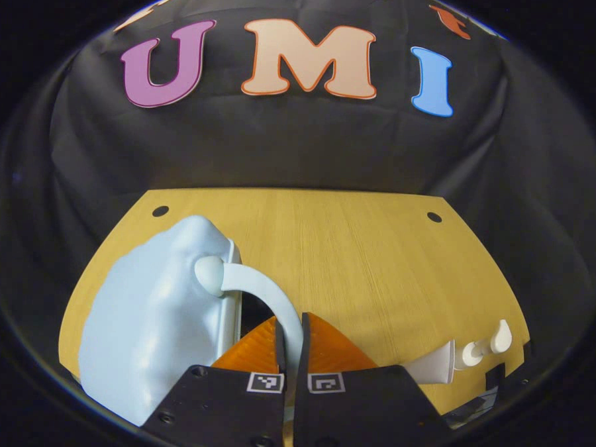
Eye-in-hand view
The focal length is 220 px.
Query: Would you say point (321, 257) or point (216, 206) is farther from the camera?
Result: point (216, 206)
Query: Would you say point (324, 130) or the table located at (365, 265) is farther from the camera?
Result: point (324, 130)
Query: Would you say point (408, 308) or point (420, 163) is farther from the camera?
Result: point (420, 163)
